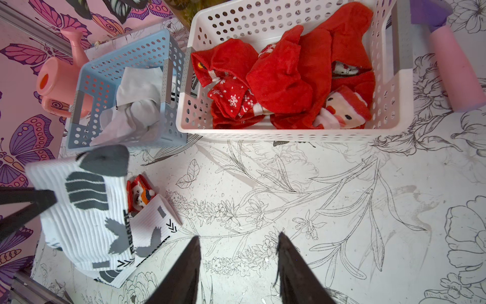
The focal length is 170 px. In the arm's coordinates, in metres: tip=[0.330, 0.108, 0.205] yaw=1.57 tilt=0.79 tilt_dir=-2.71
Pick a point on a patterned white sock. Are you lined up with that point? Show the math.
Patterned white sock: pixel (86, 223)
Going straight down, the gripper lands at: (287, 212)
Error right in the image ≈ -0.234 m
Error up in the image ≈ -0.010 m
Image right, in the arm's axes = (cos(yaw), sin(yaw)) = (cos(1.57), sin(1.57)) = (0.001, 1.000)
Image up, in the arm's axes = (-sin(yaw), cos(yaw)) = (-1.000, 0.001)
Move = error right × image right + error up × image up = -0.234 × (0.001, 1.000) + (-0.010) × (-1.000, 0.001) = (0.010, -0.234) m
New position = tip + move = (0.330, 0.108) + (0.010, -0.234) = (0.340, -0.126) m
Distance to move = √(0.010² + (-0.234)²) = 0.234 m
Lined up (within 0.02 m)? 0.234 ≥ 0.02, so no
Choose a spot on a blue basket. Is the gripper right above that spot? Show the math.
Blue basket: pixel (156, 51)
Going straight down, the gripper lands at: (287, 212)
Error right in the image ≈ -0.255 m
Error up in the image ≈ 0.311 m
Image right, in the arm's axes = (cos(yaw), sin(yaw)) = (cos(1.57), sin(1.57)) = (0.001, 1.000)
Image up, in the arm's axes = (-sin(yaw), cos(yaw)) = (-1.000, 0.001)
Move = error right × image right + error up × image up = -0.255 × (0.001, 1.000) + 0.311 × (-1.000, 0.001) = (-0.311, -0.255) m
New position = tip + move = (0.330, 0.108) + (-0.311, -0.255) = (0.019, -0.147) m
Distance to move = √((-0.311)² + (-0.255)²) = 0.402 m
Lined up (within 0.02 m)? 0.402 ≥ 0.02, so no
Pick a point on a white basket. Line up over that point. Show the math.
White basket: pixel (257, 22)
Going straight down, the gripper lands at: (287, 212)
Error right in the image ≈ -0.027 m
Error up in the image ≈ 0.302 m
Image right, in the arm's axes = (cos(yaw), sin(yaw)) = (cos(1.57), sin(1.57)) = (0.001, 1.000)
Image up, in the arm's axes = (-sin(yaw), cos(yaw)) = (-1.000, 0.001)
Move = error right × image right + error up × image up = -0.027 × (0.001, 1.000) + 0.302 × (-1.000, 0.001) = (-0.302, -0.027) m
New position = tip + move = (0.330, 0.108) + (-0.302, -0.027) = (0.028, 0.081) m
Distance to move = √((-0.302)² + (-0.027)²) = 0.303 m
Lined up to begin with (within 0.02 m)? 0.303 ≥ 0.02, so no
